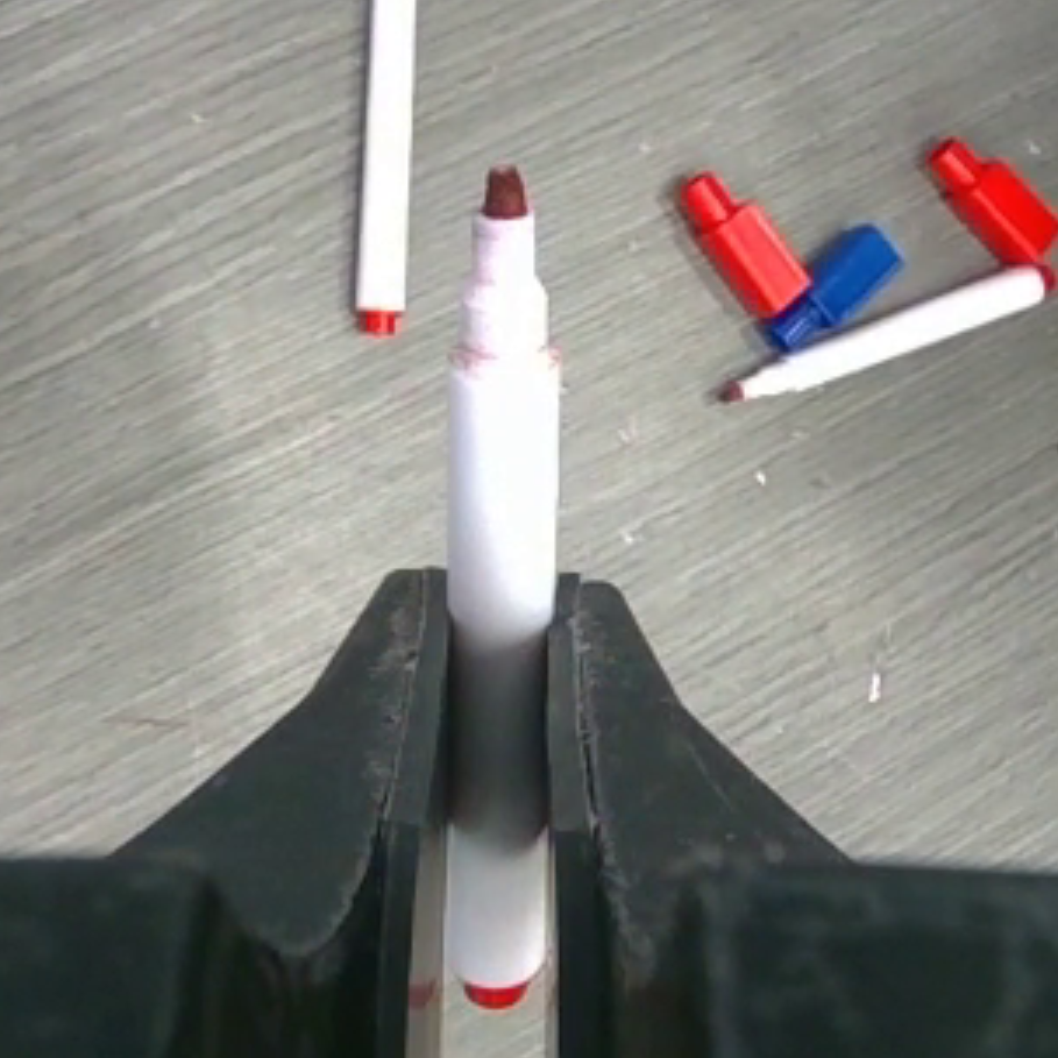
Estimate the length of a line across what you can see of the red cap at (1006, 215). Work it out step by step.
Actual size ≈ 3.5 cm
Opposite edges: (938, 147), (1044, 253)
Size in the image = √((1044 - 938)² + (253 - 147)²) = 150 px
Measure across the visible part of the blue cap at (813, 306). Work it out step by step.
Actual size ≈ 3.3 cm
Opposite edges: (775, 345), (881, 239)
Size in the image = √((881 - 775)² + (345 - 239)²) = 150 px
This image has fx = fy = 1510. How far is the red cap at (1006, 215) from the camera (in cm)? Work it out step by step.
Depth = focal length · actual size / size in the image = 1510 · 3.5 / 150 = 35.2 cm
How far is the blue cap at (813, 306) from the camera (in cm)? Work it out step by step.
Depth = focal length · actual size / size in the image = 1510 · 3.3 / 150 = 33.2 cm
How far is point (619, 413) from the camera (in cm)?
33.2
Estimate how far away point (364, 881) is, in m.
0.079
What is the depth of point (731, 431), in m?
0.340
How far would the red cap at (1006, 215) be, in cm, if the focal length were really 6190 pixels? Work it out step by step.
Depth = focal length · actual size / size in the image = 6190 · 3.5 / 150 = 144.4 cm
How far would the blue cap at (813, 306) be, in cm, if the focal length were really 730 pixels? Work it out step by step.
Depth = focal length · actual size / size in the image = 730 · 3.3 / 150 = 16.1 cm
